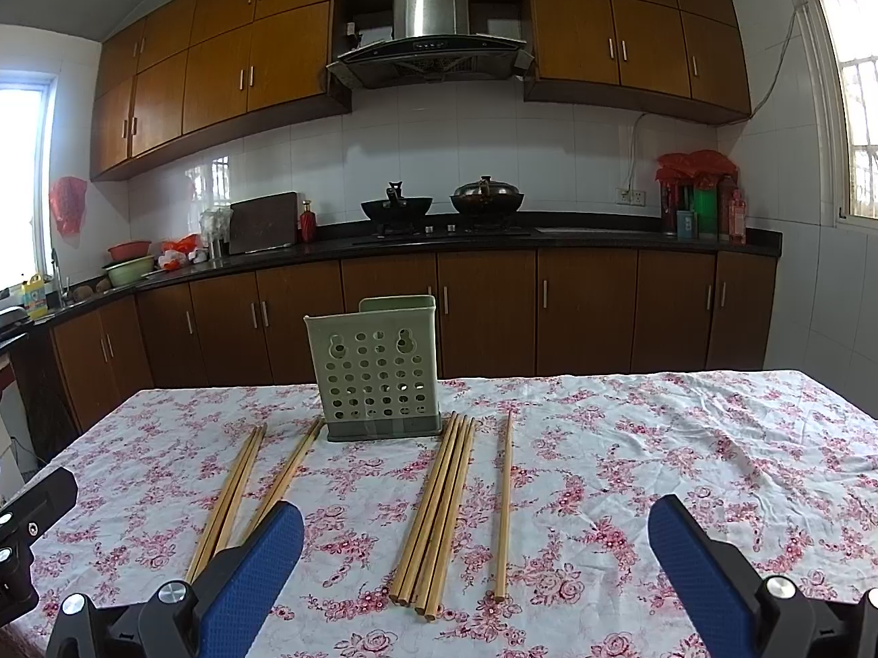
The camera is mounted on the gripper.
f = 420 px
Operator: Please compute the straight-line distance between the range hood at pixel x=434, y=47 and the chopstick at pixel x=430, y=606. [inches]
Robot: 74.2 inches
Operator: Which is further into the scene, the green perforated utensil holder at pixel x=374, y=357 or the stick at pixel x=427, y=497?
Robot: The green perforated utensil holder
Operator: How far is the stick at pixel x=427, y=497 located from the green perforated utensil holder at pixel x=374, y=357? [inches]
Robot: 6.1 inches
